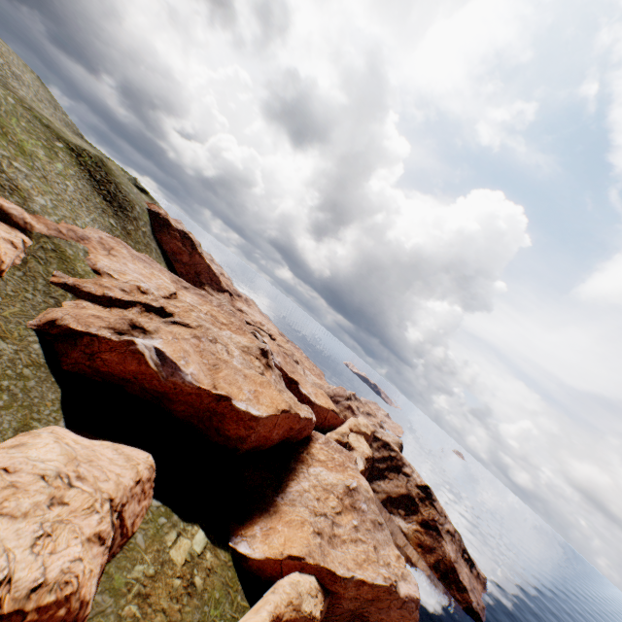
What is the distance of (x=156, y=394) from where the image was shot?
31734 millimetres

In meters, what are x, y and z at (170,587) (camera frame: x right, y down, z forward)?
(-10.08, 19.85, 22.33)

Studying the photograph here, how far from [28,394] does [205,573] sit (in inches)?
777

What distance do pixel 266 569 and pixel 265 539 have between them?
2.42 metres

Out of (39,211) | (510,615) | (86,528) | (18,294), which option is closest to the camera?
(86,528)

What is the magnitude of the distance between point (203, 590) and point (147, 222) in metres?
62.3

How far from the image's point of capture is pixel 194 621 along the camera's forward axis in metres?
24.2

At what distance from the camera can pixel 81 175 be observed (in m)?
51.9

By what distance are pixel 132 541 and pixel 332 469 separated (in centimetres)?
3302

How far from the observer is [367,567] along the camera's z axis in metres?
33.8

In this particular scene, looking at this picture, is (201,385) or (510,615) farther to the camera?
(510,615)

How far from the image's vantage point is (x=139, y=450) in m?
26.1

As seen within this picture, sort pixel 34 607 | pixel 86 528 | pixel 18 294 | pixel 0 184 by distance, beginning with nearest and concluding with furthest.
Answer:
1. pixel 34 607
2. pixel 86 528
3. pixel 18 294
4. pixel 0 184

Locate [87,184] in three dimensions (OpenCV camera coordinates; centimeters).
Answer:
(-3736, -2124, 5209)

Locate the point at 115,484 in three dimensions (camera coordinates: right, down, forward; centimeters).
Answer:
(-1299, 1150, 2062)

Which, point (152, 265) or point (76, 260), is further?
point (152, 265)

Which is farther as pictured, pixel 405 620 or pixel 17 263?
pixel 405 620

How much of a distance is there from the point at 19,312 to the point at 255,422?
23922 millimetres

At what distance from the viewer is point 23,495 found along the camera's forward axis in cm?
1578

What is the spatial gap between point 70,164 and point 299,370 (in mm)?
60197

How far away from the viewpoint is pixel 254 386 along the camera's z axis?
1592 inches

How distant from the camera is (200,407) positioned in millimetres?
33875

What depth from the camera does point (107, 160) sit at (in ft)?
204
